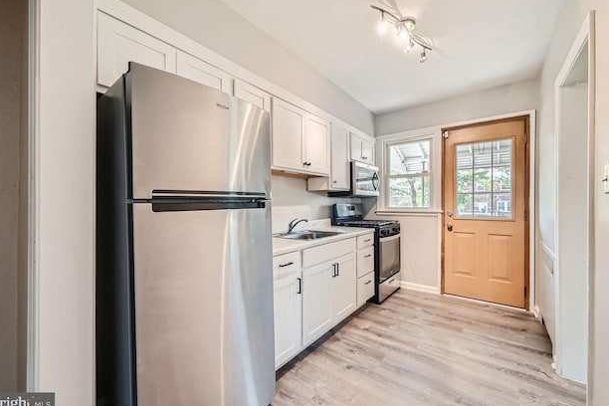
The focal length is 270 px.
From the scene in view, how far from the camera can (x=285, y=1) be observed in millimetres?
1777

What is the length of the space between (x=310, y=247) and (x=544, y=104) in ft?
8.34

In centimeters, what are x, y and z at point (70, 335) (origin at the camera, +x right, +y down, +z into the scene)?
(-93, 53, 105)

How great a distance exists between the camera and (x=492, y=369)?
1.88 m

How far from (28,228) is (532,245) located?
3981mm

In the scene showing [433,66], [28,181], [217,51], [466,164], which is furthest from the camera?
[466,164]

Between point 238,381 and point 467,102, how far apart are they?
12.1 ft

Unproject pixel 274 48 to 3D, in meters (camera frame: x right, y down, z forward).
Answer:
(-0.26, -1.30, 2.23)

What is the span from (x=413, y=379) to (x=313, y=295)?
0.86 m

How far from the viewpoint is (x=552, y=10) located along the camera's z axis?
1.84 meters

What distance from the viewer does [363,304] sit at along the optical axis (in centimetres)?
288

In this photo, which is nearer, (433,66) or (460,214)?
(433,66)

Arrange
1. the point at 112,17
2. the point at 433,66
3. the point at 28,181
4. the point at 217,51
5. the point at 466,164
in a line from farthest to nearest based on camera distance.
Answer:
the point at 466,164, the point at 433,66, the point at 217,51, the point at 112,17, the point at 28,181

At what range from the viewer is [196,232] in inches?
44.5

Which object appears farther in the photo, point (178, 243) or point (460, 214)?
point (460, 214)

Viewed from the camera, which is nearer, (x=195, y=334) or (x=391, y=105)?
(x=195, y=334)

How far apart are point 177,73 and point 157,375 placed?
1504 mm

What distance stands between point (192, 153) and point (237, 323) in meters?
0.83

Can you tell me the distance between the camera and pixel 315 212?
10.3 feet

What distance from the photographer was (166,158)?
1044 millimetres

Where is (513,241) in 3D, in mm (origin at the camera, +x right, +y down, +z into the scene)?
(2335, 427, 2967)

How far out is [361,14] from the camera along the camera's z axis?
1.88 metres

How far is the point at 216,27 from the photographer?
1758 mm
